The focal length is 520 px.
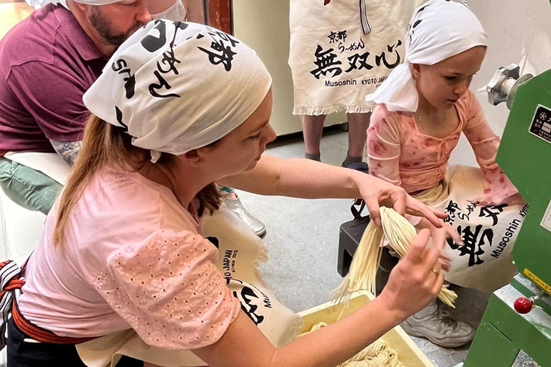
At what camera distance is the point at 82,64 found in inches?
57.2

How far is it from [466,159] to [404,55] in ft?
1.72

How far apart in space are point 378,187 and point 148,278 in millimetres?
577

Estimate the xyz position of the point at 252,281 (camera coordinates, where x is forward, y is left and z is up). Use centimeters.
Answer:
(126, 6, -24)

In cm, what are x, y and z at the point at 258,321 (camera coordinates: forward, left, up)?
(110, 4, -29)

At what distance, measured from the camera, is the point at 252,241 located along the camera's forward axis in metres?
1.28

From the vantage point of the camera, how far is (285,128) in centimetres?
268

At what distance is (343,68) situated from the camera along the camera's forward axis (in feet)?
7.02

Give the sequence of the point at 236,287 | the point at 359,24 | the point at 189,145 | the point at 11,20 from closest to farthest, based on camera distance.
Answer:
the point at 189,145 < the point at 236,287 < the point at 359,24 < the point at 11,20

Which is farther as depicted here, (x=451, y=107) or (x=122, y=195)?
(x=451, y=107)

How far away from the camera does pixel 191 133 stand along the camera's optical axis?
0.82 metres

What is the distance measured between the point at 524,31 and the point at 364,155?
0.99 metres

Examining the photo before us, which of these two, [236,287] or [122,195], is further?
[236,287]

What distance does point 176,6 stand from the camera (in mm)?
1737

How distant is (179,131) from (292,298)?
109 cm

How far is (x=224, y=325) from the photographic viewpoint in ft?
2.66

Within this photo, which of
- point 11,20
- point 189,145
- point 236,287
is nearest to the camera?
point 189,145

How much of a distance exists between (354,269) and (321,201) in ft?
3.30

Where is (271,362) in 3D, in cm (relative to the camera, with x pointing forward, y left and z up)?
(84, 1, -29)

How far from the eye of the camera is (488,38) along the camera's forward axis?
202cm

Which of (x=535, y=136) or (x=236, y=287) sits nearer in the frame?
(x=535, y=136)

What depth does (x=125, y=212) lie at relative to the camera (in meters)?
0.82

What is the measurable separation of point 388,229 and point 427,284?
0.27 meters
